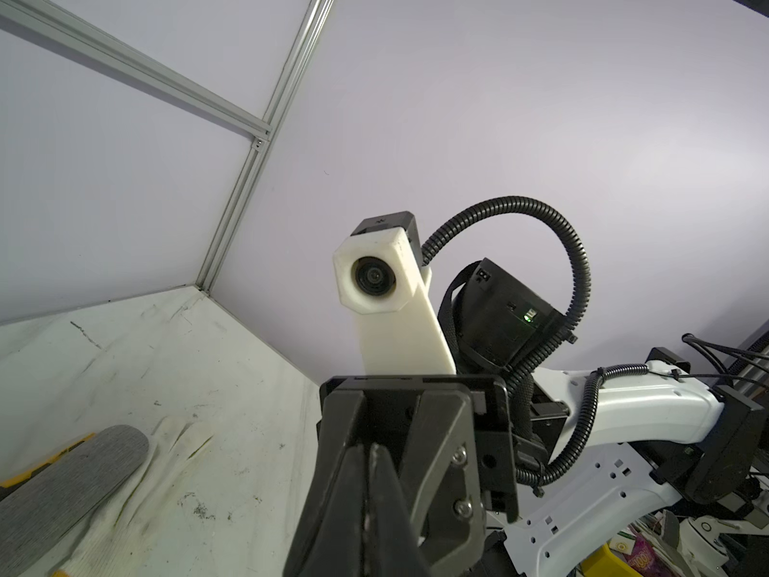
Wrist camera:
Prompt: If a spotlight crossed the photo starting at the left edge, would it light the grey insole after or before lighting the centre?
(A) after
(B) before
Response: B

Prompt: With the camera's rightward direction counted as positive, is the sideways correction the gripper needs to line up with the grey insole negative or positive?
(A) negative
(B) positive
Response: A

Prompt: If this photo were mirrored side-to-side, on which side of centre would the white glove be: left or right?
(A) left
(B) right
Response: B

